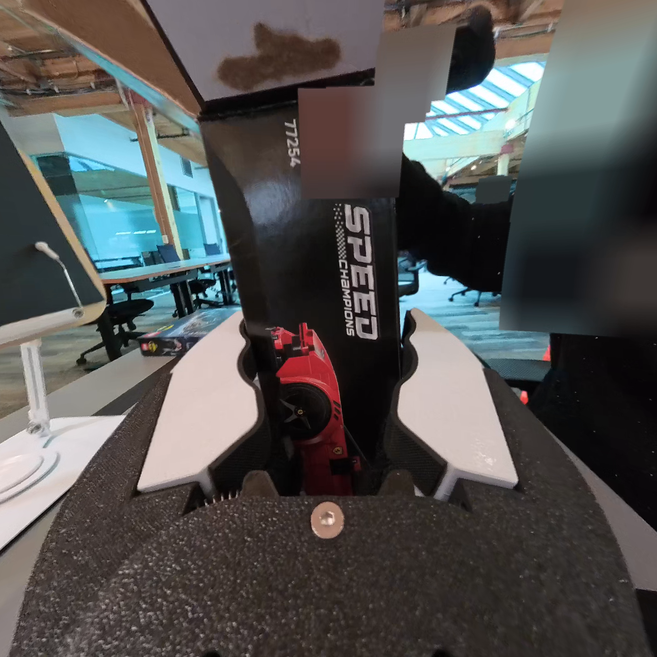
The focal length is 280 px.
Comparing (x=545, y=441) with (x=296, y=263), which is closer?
(x=545, y=441)

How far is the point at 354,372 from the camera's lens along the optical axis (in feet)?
0.34

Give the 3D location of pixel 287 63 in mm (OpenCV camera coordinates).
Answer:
(-11, -71, 74)

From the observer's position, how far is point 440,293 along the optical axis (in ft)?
13.64

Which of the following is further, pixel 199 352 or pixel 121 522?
pixel 199 352

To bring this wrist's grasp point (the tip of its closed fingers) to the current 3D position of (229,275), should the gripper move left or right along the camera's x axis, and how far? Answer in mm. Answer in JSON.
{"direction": "left", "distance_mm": 1567}

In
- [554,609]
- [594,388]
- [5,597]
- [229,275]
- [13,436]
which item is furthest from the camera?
[229,275]

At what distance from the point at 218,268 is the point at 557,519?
150.93 inches

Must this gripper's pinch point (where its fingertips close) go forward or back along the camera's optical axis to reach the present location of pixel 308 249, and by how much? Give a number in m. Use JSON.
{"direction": "back", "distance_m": 0.049}

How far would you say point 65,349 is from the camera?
2919 mm

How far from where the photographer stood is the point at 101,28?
9.1cm

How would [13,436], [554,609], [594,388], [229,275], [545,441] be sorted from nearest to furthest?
1. [554,609]
2. [545,441]
3. [594,388]
4. [13,436]
5. [229,275]

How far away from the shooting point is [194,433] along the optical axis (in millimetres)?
70

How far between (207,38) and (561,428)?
448 mm

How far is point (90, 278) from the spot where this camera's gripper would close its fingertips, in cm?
40.7

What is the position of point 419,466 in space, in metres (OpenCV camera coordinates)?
(0.022, 0.034, 0.068)

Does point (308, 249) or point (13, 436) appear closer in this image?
point (308, 249)

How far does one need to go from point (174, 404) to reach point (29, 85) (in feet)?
20.82

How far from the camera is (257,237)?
9.5cm

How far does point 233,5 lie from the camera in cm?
6.5

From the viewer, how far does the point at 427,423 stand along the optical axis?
7.1 cm

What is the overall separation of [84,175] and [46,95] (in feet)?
3.23

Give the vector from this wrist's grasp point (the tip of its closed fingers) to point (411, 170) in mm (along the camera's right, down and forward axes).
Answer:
(102, -185, 193)

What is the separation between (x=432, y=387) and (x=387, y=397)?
0.03 m

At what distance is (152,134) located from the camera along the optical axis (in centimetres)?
399.3

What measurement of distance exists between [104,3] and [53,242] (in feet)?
1.22

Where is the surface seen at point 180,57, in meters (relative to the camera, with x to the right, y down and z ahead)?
(-0.039, -0.071, 0.072)
